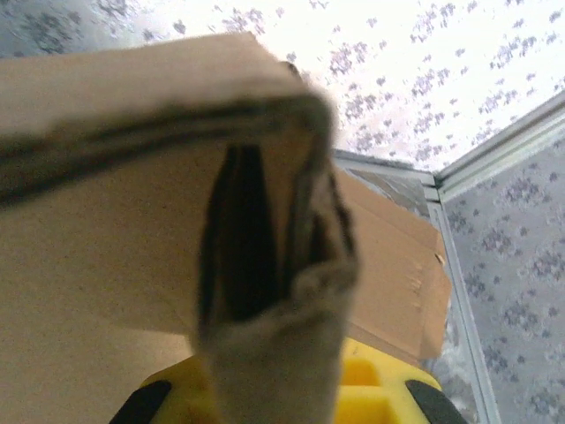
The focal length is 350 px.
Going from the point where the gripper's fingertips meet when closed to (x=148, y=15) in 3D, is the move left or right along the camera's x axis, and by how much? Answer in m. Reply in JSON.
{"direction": "left", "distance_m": 0.125}

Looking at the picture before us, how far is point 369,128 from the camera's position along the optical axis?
49.4 cm

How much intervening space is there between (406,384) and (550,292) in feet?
1.759

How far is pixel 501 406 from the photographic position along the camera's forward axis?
511mm

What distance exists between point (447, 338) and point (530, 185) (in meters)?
0.257

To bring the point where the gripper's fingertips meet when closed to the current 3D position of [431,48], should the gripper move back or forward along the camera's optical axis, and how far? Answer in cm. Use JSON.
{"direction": "forward", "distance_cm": 27.6}

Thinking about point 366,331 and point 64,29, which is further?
point 366,331

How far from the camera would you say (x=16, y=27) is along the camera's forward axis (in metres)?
0.317

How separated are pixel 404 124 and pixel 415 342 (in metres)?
0.299

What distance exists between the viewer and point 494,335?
0.533 meters

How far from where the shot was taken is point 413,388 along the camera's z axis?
2.37 inches

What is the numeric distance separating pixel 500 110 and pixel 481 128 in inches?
1.59

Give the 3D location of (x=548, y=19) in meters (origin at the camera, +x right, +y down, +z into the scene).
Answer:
(0.269, -0.196, 0.348)

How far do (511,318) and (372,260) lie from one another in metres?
0.240

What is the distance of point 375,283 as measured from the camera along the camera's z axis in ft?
1.527

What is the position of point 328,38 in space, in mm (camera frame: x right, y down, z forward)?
(46, -178, 350)

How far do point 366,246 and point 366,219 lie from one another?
0.042m

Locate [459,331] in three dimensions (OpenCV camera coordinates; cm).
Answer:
(25.2, 17.1, 49.1)

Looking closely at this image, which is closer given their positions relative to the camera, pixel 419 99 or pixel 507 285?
pixel 419 99

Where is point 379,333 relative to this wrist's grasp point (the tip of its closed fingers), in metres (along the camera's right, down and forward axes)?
(0.121, 0.119, 0.345)

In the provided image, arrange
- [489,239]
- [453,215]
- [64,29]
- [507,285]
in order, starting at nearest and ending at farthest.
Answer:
[64,29]
[507,285]
[489,239]
[453,215]

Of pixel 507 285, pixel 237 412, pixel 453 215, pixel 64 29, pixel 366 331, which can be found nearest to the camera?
pixel 237 412

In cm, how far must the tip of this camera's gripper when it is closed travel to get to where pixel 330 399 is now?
3.5

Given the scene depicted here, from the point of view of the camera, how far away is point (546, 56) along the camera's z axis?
392 millimetres

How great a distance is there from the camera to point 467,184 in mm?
601

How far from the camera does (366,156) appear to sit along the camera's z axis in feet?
1.842
